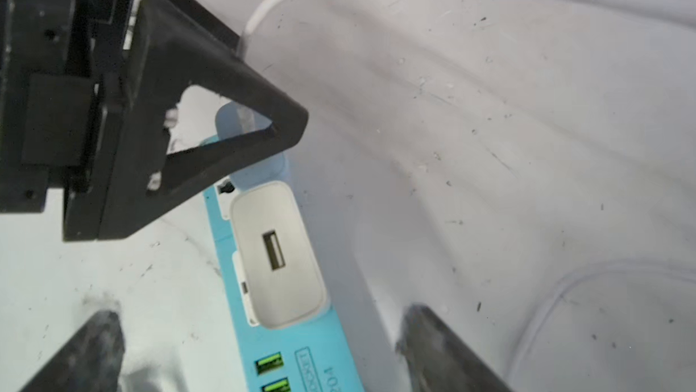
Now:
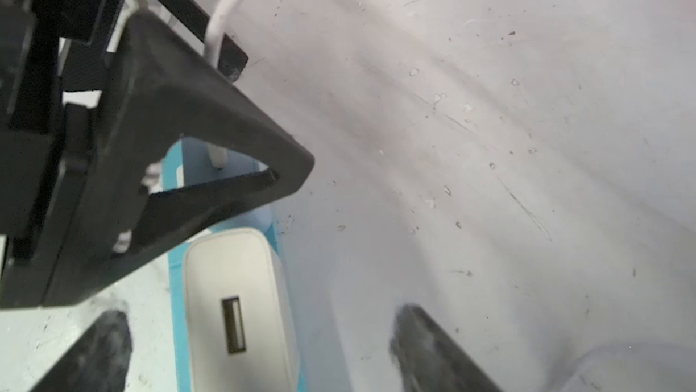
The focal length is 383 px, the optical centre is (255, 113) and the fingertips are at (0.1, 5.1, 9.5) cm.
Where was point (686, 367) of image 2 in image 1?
[651, 278]
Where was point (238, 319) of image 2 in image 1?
[276, 246]
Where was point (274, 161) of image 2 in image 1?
[273, 115]
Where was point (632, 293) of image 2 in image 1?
[601, 224]
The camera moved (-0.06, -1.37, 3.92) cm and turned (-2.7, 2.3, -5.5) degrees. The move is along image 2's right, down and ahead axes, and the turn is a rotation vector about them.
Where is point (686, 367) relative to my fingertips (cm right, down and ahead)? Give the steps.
In image 1: (651, 278)
Lens distortion: small
With the camera's turn undone = (651, 278) rotated by (2.7, -2.3, 5.5) degrees = (597, 285)
Disparity in x = 597 - 686 = -89 px
Pixels from centre = 597 - 255 = 342 px
Depth = (focal length * move right - pixels from centre * move ahead) / disparity = (383 * (-0.06) - 342 * 3.92) / (-89) = (-22.98 - 1340.64) / (-89) = -1363.62 / (-89) = 15.3 cm
Right of the camera: about 17.3 cm
Down from the camera: about 9.5 cm
Offset = (right, down, depth) - fingertips = (17.3, 9.5, 15.3) - (0.1, 5.1, 9.5) = (17.2, 4.4, 5.8) cm
Between the fingers? no
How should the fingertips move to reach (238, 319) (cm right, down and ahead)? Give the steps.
In image 1: (276, 246)
Lens distortion: small
With the camera's turn undone = (276, 246) rotated by (2.7, -2.3, 5.5) degrees = (249, 227)
Disparity in y = 227 - 319 = -92 px
Pixels from centre = 227 - 113 = 114 px
Depth = (focal length * move down - pixels from centre * move ahead) / disparity = (383 * (-1.37) - 114 * 3.92) / (-92) = (-524.71 - 446.88) / (-92) = -971.59 / (-92) = 10.6 cm
Right of the camera: about -0.5 cm
Down from the camera: about 5.3 cm
Offset = (right, down, depth) - fingertips = (-0.5, 5.3, 10.6) - (0.1, 5.1, 9.5) = (-0.6, 0.2, 1.1) cm
Between the fingers? maybe
